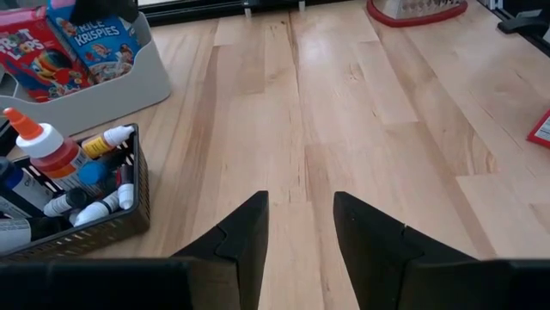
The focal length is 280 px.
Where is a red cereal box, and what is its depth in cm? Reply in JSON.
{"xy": [39, 58], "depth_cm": 34.8}
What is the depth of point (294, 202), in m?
0.267
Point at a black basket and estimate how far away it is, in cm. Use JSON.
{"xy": [88, 237], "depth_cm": 23.1}
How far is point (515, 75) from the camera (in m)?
0.353
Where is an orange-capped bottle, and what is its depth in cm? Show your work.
Pixel: (58, 156)
Endpoints: (38, 169), (63, 137)
Span in the image = √((63 − 38)² + (169 − 137)²) = 41 px
True span ≈ 3.3 cm
Depth = focal length × true span / span in the image = 280 × 3.3 / 41 = 22.5 cm
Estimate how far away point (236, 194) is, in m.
0.281
